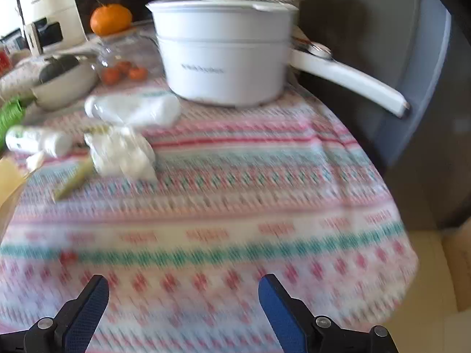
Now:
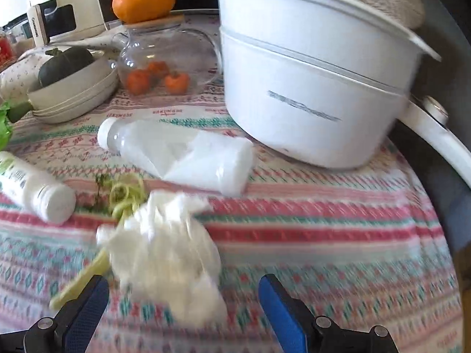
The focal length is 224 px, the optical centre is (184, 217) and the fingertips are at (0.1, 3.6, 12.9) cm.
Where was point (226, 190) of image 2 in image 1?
[160, 123]
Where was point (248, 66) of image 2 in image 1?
[173, 54]
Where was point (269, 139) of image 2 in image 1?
[190, 94]
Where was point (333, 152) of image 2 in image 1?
[234, 94]
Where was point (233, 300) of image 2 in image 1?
[161, 173]
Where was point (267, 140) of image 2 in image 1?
[189, 96]
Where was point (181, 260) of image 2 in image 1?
[127, 146]
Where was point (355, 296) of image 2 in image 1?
[253, 170]
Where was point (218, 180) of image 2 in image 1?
[154, 118]
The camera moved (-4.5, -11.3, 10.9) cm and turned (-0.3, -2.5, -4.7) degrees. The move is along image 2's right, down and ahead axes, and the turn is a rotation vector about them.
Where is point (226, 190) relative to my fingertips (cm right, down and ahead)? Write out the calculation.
Same point in image 1: (160, 123)
Lens distortion: too large to triangulate
Depth by eye ≈ 18.2 cm
Right of the camera = (x - centre x) · depth / focal length = (226 - 184) · 18.2 / 224 = 3.4 cm
Down from the camera = (y - centre y) · depth / focal length = (190 - 217) · 18.2 / 224 = -2.2 cm
From the fingertips = (right, down, depth) - fingertips = (3.4, -2.2, 18.2) - (0.1, 3.6, 12.9) = (3.3, -5.8, 5.3) cm
Would closing now pinch that exact spot? no
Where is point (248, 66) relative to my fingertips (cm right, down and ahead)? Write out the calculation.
Same point in image 1: (173, 54)
Lens distortion: too large to triangulate
Depth by eye ≈ 15.6 cm
Right of the camera ≈ 5.5 cm
Down from the camera ≈ -13.2 cm
From the fingertips = (right, down, depth) - fingertips = (5.5, -13.2, 15.6) - (0.1, 3.6, 12.9) = (5.4, -16.8, 2.7) cm
Would closing now pinch that exact spot? no
